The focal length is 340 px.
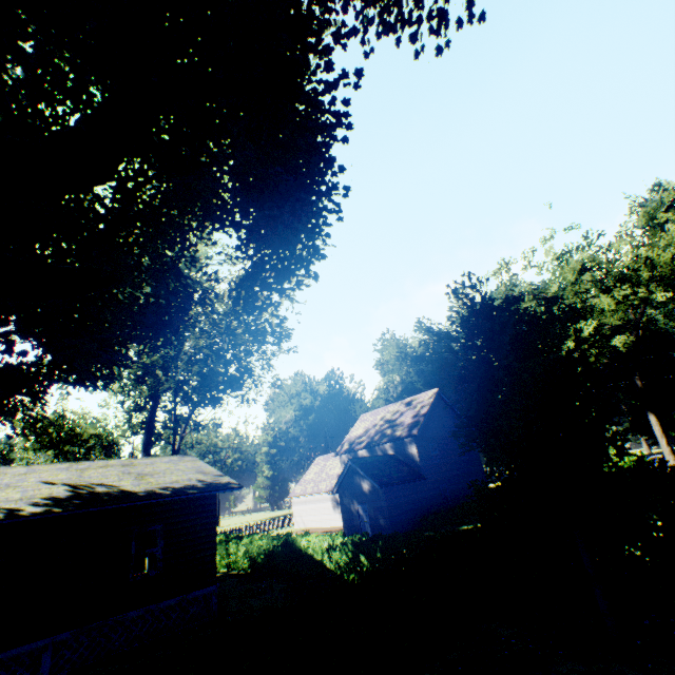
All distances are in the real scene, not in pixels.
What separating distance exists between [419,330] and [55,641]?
71.1 meters

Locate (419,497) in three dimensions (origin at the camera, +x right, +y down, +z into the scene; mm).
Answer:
(6577, 12857, 27156)

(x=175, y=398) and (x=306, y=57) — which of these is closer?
(x=306, y=57)

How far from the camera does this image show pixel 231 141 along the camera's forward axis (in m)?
13.6

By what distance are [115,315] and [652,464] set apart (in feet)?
61.7

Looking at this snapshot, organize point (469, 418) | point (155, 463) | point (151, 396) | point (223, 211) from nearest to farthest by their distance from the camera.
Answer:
1. point (469, 418)
2. point (223, 211)
3. point (155, 463)
4. point (151, 396)

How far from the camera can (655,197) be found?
50094 millimetres

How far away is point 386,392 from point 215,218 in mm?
59391

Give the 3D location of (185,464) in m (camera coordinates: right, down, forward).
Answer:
(-7.66, 6.39, 16.97)

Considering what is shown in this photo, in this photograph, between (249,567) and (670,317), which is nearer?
(249,567)

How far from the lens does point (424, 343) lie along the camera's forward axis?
75.6 meters

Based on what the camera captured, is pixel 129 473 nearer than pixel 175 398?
Yes

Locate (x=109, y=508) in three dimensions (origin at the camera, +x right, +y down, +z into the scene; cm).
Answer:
(-820, 616, 1212)

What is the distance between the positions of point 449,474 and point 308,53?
31.6 m

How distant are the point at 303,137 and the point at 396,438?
85.0 ft

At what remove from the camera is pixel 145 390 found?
22922 mm

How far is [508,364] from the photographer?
31.8ft

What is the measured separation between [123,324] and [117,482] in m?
6.83

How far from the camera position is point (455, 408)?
34969mm

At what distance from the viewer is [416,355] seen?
6894 centimetres

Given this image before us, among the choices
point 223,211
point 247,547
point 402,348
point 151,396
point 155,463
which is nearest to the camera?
point 223,211

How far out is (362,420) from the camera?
40094 millimetres

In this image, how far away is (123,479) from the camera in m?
13.9
